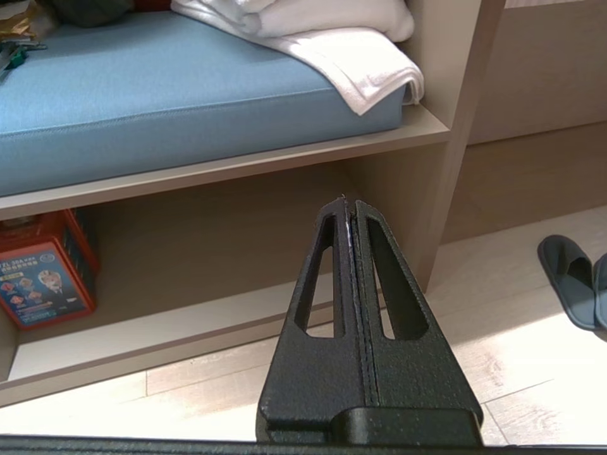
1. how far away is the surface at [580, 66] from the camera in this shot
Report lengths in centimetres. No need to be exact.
127 cm
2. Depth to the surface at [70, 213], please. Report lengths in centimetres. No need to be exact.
80 cm
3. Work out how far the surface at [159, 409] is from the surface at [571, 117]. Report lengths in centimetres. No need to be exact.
155 cm
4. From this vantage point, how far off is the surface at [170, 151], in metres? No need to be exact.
0.54 m
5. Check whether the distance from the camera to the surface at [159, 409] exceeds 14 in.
yes
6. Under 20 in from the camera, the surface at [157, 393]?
no
